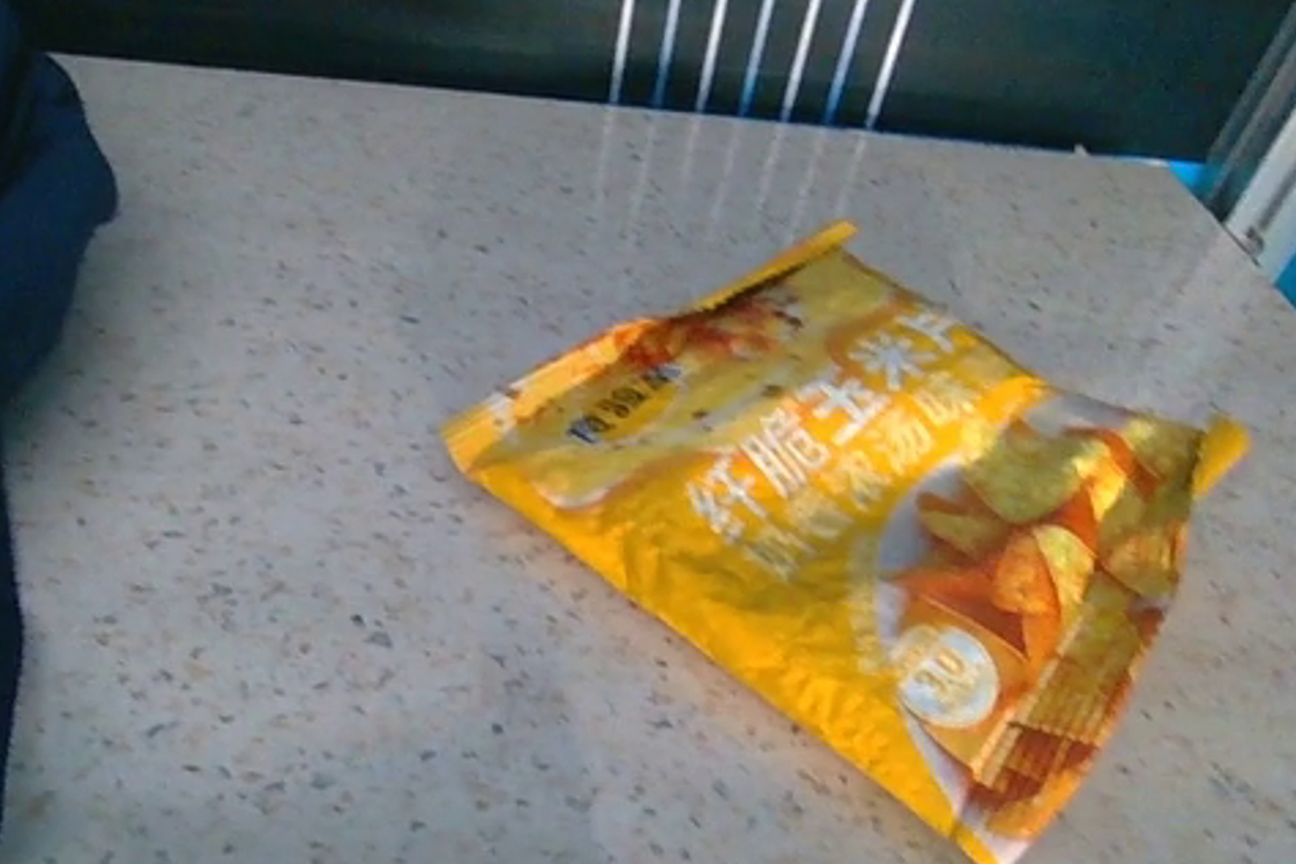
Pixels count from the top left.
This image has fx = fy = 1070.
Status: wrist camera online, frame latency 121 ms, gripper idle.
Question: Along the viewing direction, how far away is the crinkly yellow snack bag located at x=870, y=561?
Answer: 21.6 cm

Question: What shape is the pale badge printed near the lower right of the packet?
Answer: Round, like a circle

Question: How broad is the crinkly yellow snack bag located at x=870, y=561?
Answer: 12.9 cm

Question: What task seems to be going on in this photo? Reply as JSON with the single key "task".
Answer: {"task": "picking up or handling a yellow snack packet on a speckled tabletop"}

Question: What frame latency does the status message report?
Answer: The reported frame latency is 121 ms.

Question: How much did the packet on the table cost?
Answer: I can't tell what it cost from the photo.

